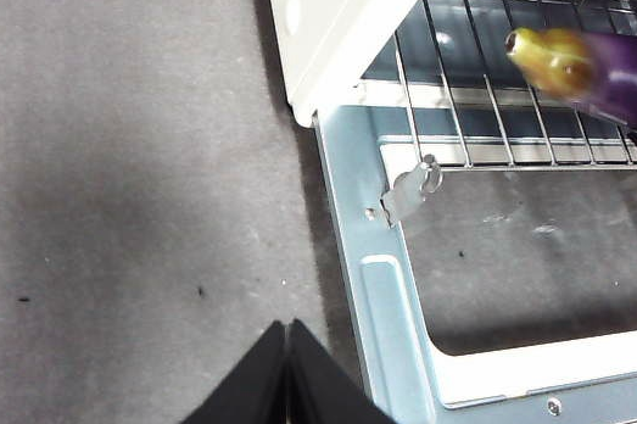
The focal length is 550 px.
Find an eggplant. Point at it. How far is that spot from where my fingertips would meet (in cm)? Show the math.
Where the fingertips would meet: pixel (292, 334), depth ~ 12.3 cm
Eggplant: pixel (608, 76), depth ~ 26.5 cm
Ahead = object depth - fingertip depth = 26.5 - 12.3 = 14.2 cm
Right of the fingertips ~ 15.1 cm
Down from the fingertips ~ -8.9 cm
Straight-line distance = sqrt(ahead**2 + right**2 + down**2) = sqrt(14.2**2 + 15.1**2 + (-8.9)**2) = 22.6 cm
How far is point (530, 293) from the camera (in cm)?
31.6
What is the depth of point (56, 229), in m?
0.250
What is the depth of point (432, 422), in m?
0.222
